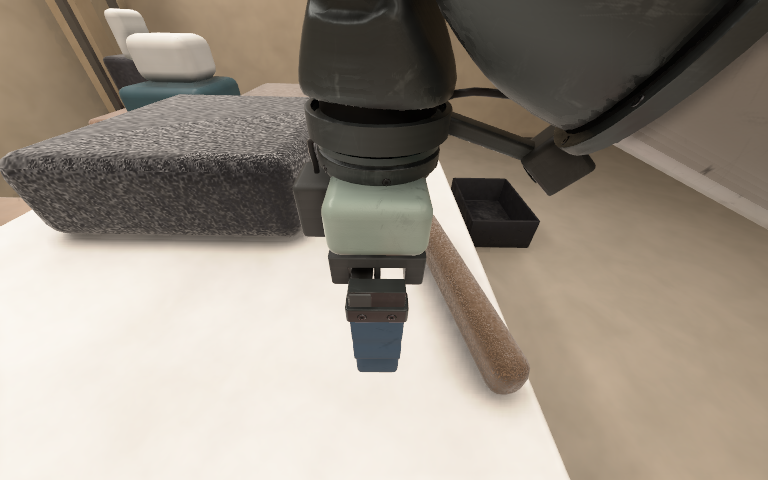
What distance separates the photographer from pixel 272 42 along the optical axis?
11.346ft

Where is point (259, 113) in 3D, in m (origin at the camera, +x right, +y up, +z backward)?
(-0.398, 0.405, -0.863)

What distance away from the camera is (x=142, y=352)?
1.526ft

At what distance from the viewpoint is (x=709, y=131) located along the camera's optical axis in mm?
70

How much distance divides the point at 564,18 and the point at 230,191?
661 mm

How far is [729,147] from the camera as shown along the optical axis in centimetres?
7.1

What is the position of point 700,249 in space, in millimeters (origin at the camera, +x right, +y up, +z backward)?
(2485, -75, -2117)

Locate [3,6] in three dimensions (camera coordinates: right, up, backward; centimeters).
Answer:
(-310.1, 190.3, -219.7)

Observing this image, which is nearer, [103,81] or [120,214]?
[120,214]

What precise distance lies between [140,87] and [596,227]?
10.349 feet

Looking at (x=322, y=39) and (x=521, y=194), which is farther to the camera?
(x=521, y=194)

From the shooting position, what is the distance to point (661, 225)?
7.770 feet

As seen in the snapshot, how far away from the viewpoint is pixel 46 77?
248.5 centimetres

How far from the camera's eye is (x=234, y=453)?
35.9cm

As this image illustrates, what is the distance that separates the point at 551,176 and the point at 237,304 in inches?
23.15

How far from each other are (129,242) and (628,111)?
37.42 inches

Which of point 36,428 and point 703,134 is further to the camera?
point 36,428

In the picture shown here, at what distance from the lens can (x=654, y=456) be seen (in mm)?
1080

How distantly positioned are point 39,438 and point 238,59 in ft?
14.476

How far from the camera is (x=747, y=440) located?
3.704 ft

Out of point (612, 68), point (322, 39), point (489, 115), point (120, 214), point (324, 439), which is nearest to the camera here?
point (612, 68)

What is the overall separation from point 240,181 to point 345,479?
22.09 inches

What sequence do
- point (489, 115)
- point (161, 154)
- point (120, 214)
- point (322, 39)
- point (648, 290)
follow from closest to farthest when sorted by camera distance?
1. point (322, 39)
2. point (161, 154)
3. point (120, 214)
4. point (648, 290)
5. point (489, 115)
